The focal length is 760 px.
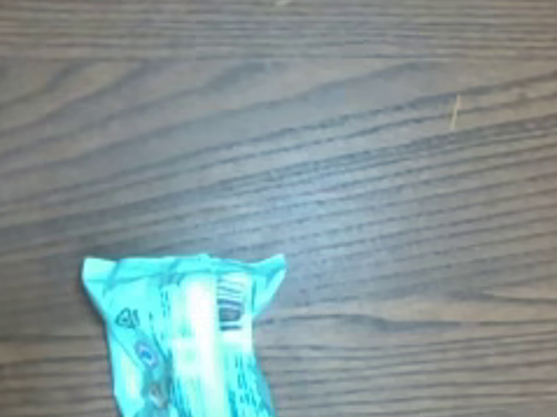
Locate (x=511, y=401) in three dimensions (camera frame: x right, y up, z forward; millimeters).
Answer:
(116, -96, 365)

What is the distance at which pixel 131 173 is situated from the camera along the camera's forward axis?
353 mm

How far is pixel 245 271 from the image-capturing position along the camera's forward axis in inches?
13.25

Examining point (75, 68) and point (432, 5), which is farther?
point (432, 5)

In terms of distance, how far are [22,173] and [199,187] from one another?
0.08 meters

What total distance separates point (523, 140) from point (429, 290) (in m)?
0.10

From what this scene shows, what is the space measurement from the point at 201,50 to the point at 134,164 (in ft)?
0.21

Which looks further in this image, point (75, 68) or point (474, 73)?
point (474, 73)

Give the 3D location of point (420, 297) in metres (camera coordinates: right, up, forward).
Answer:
(0.070, -0.044, 0.366)

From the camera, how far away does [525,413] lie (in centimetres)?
36.5

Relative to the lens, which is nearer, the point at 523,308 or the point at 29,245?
the point at 29,245

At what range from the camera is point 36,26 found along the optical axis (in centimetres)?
35.7

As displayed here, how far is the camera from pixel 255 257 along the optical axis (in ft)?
1.17

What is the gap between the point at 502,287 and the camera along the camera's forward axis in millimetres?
374

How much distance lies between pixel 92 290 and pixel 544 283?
221mm

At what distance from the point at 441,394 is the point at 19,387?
19.2cm

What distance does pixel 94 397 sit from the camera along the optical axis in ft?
1.10

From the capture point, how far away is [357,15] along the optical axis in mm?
385

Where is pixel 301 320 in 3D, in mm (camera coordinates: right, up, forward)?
(12, -53, 355)

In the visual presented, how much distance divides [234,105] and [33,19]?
9.8 cm

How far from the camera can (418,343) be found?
362 millimetres
